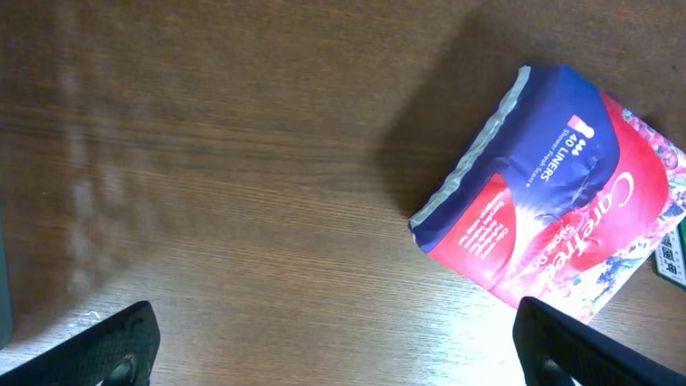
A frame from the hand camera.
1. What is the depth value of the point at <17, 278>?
26.9 centimeters
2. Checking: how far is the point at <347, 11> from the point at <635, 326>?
33.5 centimeters
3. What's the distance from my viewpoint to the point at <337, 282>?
27.9 centimeters
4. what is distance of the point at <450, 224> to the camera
21.6 centimeters
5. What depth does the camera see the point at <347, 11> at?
23.4 centimeters
